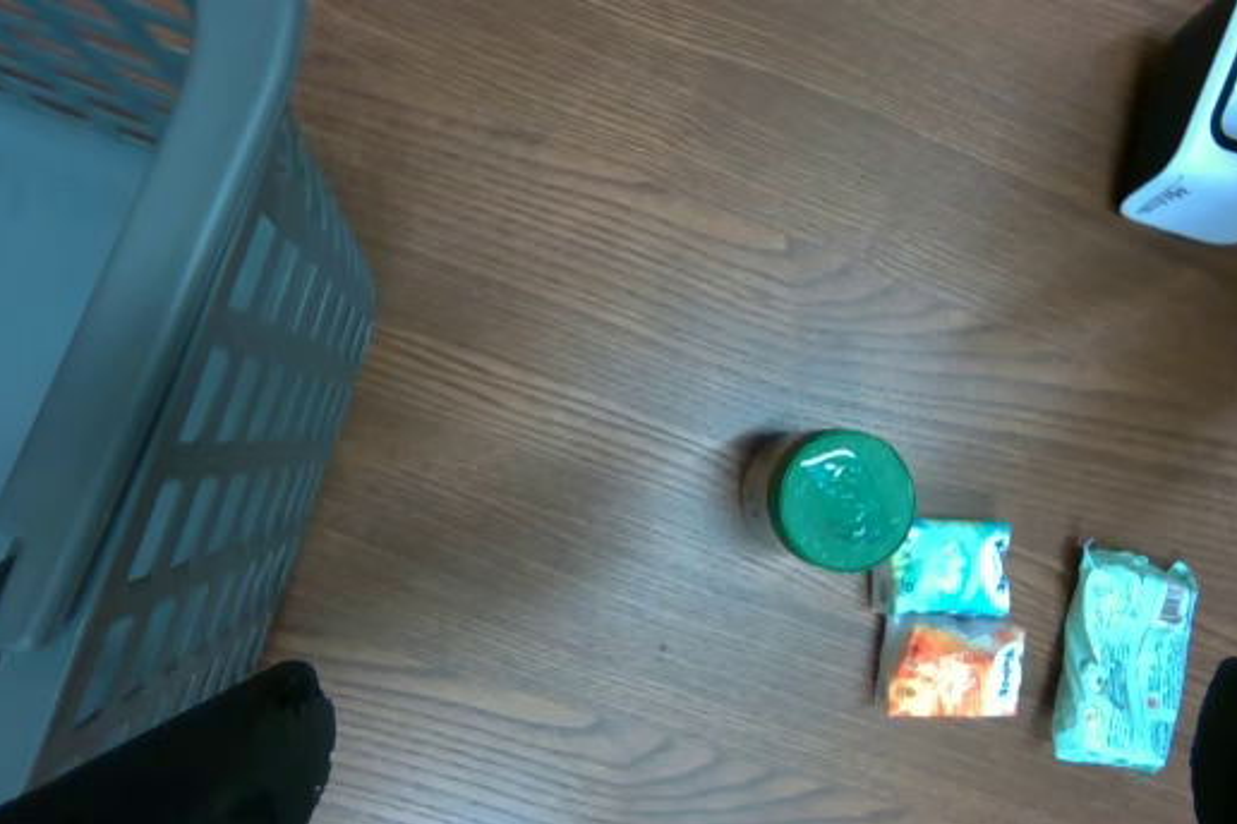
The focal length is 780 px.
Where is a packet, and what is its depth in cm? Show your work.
Position in the image: (1135, 597)
Opposite edges: (1107, 765), (1140, 557)
Size in pixels = sqrt((1140 - 1107)**2 + (765 - 557)**2) = 211 px
Actual size ~ 11.8 cm
Depth = focal length * actual size / size in pixels = 780 * 11.8 / 211 = 43.6 cm
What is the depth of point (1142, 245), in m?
0.479
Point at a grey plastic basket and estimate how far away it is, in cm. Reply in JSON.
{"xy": [161, 298], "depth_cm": 13.4}
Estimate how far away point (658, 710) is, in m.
0.423
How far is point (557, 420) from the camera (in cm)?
41.9
